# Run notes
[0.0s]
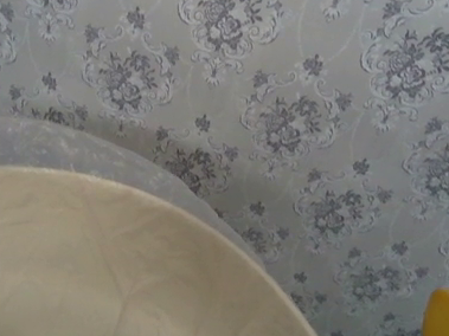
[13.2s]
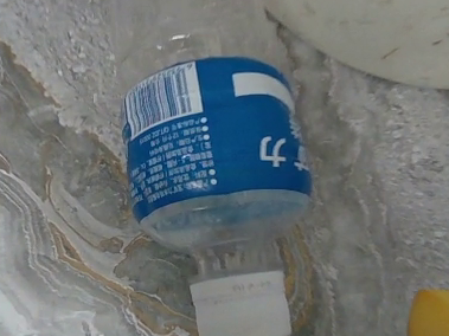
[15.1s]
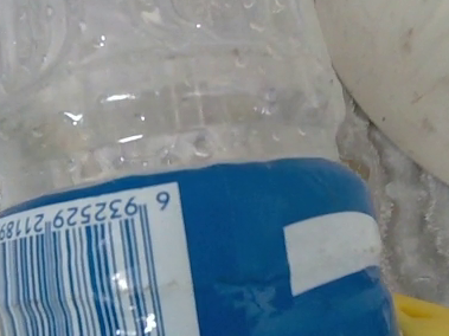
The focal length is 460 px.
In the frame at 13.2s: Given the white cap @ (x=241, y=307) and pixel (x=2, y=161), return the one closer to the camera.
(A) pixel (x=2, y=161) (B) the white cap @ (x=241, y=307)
(B)
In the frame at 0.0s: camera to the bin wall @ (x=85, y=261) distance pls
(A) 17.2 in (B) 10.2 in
(B)
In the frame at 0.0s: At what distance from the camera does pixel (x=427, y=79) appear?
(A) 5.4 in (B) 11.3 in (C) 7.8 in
(B)
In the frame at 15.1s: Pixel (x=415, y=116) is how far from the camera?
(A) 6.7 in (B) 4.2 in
(A)
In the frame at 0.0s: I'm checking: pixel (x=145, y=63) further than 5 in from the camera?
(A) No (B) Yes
(B)
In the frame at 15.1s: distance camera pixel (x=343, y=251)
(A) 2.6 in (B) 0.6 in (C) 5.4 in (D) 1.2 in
(A)
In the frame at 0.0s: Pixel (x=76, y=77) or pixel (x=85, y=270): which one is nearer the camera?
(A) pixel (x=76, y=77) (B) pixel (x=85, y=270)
(B)
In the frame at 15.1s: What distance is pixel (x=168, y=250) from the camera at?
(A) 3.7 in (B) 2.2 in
(B)
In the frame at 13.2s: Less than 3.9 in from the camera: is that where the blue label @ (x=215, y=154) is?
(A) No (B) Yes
(A)
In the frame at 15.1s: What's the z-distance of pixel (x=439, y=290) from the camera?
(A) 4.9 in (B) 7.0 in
(B)
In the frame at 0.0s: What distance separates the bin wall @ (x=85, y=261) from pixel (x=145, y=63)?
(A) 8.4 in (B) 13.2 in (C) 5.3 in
(C)
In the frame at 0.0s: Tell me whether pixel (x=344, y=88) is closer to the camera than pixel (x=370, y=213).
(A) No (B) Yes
(B)
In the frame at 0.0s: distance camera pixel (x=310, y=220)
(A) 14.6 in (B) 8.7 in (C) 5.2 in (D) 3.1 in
(A)
